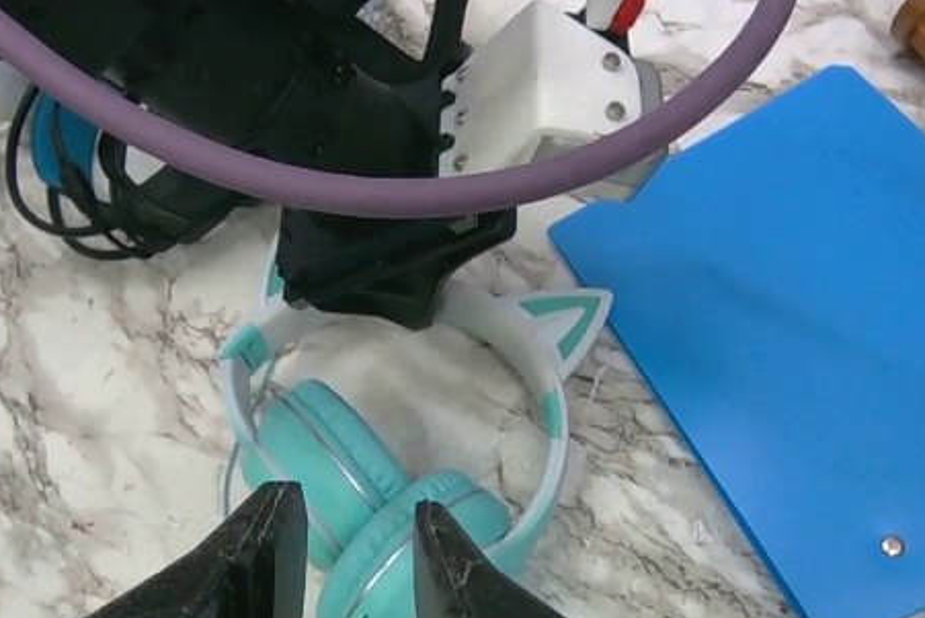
how much do we shift the wrist sideways to center the fingers on the cat ear at column 567, row 315
Round it.
Taken left-right from the claw, the cat ear at column 567, row 315 is located 4 inches right.
Approach-axis distance from fingertips to the cat ear at column 567, row 315, please. Round it.
Along the tool axis, the cat ear at column 567, row 315 sits beyond the tool tip by 7 inches.
